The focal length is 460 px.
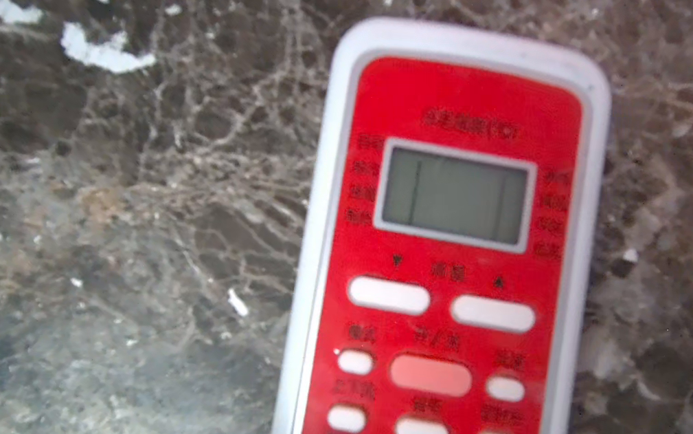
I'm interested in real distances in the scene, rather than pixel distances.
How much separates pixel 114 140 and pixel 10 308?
0.041m

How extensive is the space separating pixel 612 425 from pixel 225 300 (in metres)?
0.087

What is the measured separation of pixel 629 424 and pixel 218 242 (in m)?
0.096

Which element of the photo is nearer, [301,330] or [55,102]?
[301,330]

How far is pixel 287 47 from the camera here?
4.34 inches

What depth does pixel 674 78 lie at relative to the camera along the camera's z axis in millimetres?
101

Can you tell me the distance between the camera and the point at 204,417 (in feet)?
0.322

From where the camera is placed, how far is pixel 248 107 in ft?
0.357

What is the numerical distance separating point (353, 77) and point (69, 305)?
0.076m

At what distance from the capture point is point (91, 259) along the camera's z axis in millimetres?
106

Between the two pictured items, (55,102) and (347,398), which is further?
(55,102)

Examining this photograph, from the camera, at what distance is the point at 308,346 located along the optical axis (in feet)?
0.269

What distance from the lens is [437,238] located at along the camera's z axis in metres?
0.083

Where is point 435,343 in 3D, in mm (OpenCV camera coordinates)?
(16, 21, 79)

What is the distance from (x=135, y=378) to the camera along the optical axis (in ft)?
0.331

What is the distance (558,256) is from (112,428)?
0.097 metres

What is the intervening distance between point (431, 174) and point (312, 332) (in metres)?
0.034

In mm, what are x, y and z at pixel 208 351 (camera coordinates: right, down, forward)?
(-29, 28, 100)

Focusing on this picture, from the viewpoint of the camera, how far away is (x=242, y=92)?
10.9cm

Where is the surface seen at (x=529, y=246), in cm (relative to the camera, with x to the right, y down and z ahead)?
(3.3, 0.5, 8.1)

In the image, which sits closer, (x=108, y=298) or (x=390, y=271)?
(x=390, y=271)
